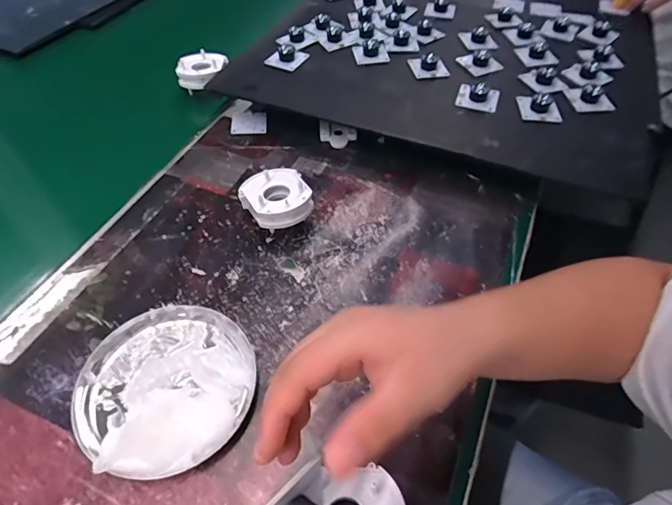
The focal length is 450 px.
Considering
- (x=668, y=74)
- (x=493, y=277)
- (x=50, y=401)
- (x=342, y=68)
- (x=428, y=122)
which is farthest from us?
(x=668, y=74)

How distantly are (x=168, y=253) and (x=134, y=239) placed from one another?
0.04 metres

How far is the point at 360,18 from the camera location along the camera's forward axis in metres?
0.64

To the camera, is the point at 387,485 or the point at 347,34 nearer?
the point at 387,485

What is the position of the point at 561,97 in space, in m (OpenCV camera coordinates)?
(0.271, -0.186, 0.534)

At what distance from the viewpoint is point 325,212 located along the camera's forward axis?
0.46 metres

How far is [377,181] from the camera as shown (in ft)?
1.60

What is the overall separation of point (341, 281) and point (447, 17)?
0.48 m

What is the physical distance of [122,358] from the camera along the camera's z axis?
13.94 inches

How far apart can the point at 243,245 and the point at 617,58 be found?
1.714 feet

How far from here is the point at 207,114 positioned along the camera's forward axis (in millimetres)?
614

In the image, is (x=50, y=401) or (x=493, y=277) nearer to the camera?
(x=50, y=401)

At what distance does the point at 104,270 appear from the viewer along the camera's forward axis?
0.41 metres

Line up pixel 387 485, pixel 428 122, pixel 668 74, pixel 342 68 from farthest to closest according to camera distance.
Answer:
1. pixel 668 74
2. pixel 342 68
3. pixel 428 122
4. pixel 387 485

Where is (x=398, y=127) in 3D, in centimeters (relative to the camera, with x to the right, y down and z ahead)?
(6.7, -13.3, 47.7)

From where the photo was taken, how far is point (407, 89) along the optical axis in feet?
1.74

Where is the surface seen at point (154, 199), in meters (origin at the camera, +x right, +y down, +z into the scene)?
(-0.192, -0.056, 0.470)

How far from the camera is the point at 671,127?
37.73 inches

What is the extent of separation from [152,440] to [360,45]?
517mm

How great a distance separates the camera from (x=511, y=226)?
444mm

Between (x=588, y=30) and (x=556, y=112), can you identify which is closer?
(x=556, y=112)

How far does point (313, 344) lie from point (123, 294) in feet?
0.82

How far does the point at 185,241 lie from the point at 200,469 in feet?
0.69
